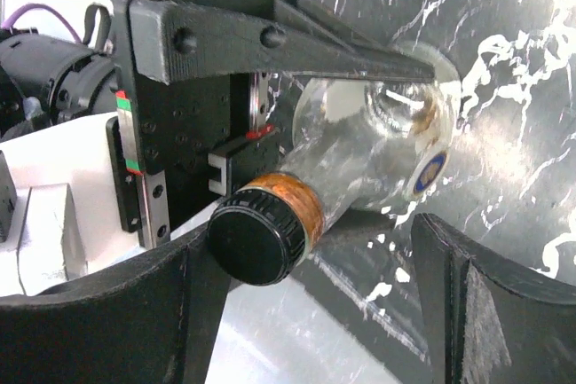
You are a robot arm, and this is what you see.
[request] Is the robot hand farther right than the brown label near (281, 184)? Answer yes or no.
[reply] yes
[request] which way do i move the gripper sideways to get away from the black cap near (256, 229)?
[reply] right
